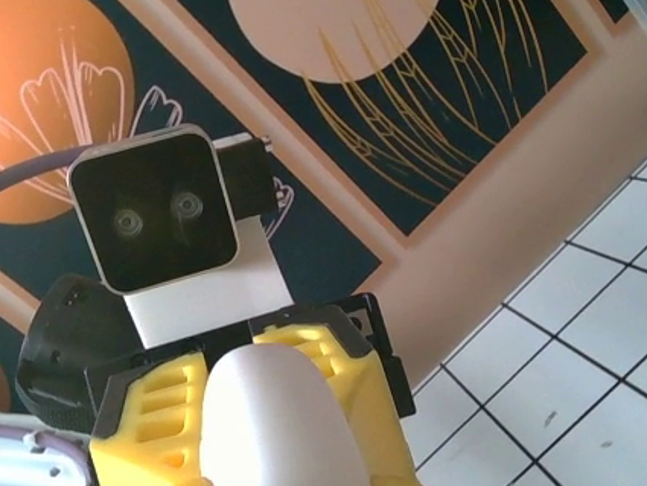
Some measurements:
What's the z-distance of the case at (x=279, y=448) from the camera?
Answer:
~7.9 cm.
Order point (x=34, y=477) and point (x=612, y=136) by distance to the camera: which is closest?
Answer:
Point (x=34, y=477).
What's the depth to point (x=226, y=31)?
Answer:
~66.0 cm.
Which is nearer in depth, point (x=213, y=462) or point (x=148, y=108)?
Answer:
Point (x=213, y=462).
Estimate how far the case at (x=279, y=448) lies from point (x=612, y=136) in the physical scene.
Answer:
~81.4 cm.
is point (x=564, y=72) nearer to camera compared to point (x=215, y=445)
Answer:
Nope.
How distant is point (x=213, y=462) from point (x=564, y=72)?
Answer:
~77.5 cm.
